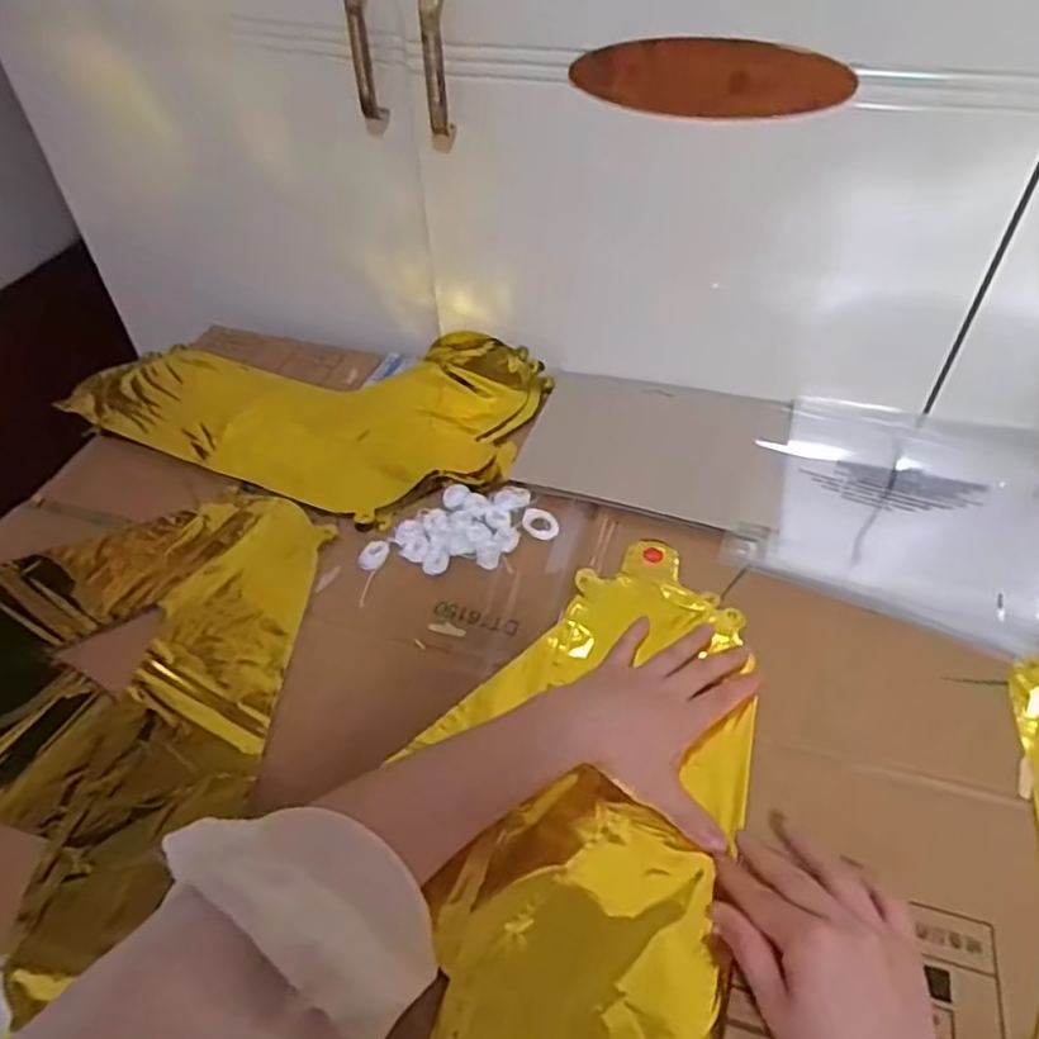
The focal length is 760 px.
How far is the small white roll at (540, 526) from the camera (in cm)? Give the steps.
Endpoints: (521, 524), (559, 524)
Actual size ≈ 3.0 cm
Apparent size = 559 − 521 = 38 px
Depth = focal length × actual size / apparent size = 760 × 3.0 / 38 = 60.0 cm
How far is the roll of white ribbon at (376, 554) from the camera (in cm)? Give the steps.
Endpoints: (359, 555), (388, 555)
Actual size ≈ 2.3 cm
Apparent size = 388 − 359 = 29 px
Depth = focal length × actual size / apparent size = 760 × 2.3 / 29 = 60.3 cm
